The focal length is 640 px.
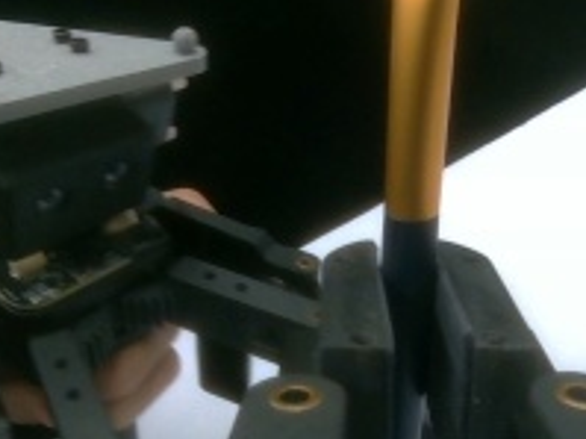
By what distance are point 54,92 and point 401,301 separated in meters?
0.11

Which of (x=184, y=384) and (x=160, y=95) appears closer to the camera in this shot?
(x=160, y=95)

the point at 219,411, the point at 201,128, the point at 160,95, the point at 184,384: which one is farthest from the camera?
the point at 201,128

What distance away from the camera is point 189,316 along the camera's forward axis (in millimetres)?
187

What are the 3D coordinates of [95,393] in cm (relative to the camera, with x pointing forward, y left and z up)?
(14.8, 4.5, -4.0)

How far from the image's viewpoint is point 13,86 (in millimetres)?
157

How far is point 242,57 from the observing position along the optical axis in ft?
3.55

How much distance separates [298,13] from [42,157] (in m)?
0.98

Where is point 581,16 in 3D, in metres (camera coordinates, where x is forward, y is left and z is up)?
(1.237, -0.570, 0.400)

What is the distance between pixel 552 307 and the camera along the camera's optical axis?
13.04 inches

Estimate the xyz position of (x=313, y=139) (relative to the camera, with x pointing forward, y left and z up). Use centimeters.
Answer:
(115.7, -4.0, 14.1)

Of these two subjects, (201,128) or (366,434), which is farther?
(201,128)

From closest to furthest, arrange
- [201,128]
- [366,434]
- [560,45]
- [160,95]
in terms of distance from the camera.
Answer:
[366,434], [160,95], [201,128], [560,45]

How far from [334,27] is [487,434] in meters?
1.10

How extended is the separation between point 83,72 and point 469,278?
11.8 cm

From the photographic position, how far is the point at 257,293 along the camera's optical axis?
0.18 metres

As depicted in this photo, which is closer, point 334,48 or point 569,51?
point 334,48

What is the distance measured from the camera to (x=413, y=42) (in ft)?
0.26

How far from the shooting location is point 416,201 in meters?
0.09

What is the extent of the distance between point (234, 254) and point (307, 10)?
0.97 metres

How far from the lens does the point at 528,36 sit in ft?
4.00

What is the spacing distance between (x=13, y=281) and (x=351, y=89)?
102.4cm

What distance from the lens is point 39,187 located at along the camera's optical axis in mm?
165
